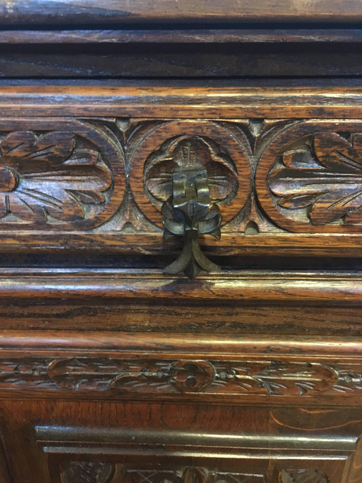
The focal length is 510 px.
| depth at the metal hardware near [190, 219] | 28 cm |
| the metal hardware near [190, 219] ↔ the point at [147, 384] distance | 14 cm |
| depth reading for the horizontal molding strip near [192, 437] | 39 cm |
| camera depth of the point at [306, 36] | 26 cm |
| the point at [21, 79] z distance from camera | 29 cm |
